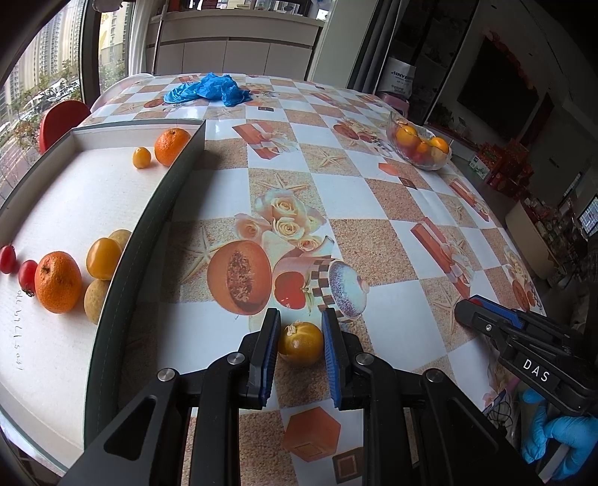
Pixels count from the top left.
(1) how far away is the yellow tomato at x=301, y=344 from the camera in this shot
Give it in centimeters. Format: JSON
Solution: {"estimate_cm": 10.7}
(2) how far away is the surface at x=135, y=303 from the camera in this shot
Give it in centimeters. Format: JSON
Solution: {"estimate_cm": 11.1}
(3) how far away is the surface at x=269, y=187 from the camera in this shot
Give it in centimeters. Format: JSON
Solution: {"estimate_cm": 19.8}
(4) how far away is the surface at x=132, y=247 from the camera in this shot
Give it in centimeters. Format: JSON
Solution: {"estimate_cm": 10.2}
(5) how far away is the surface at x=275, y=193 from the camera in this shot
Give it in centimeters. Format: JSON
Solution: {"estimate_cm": 19.6}
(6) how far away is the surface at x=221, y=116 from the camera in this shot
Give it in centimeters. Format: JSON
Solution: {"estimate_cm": 27.5}
